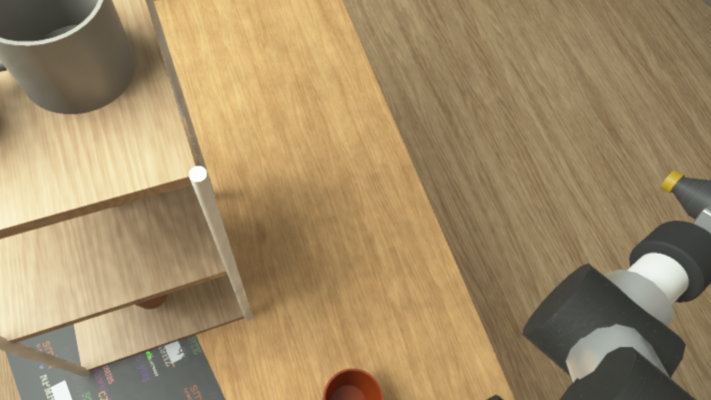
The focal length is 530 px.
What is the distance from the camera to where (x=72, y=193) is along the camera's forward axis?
0.384 m

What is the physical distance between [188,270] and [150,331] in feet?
0.859

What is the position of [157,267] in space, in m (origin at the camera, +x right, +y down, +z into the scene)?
(-0.233, 0.079, 0.610)

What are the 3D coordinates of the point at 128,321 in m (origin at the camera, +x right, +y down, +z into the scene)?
(-0.356, 0.190, 0.811)

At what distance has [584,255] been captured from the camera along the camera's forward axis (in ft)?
6.353

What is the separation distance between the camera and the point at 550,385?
172.4 centimetres

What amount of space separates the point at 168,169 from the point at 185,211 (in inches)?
10.01

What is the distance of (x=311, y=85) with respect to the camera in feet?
3.461

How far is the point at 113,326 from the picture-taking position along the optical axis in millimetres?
805

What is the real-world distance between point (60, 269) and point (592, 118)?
211.1 centimetres

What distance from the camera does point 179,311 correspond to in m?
0.826

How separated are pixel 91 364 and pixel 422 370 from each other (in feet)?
1.675

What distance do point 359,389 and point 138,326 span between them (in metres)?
0.358

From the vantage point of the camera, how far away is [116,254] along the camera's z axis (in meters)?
0.611

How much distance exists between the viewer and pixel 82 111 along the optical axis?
412 millimetres

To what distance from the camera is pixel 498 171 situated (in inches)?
80.62

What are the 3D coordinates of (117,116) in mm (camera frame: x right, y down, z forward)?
(-190, -66, 416)
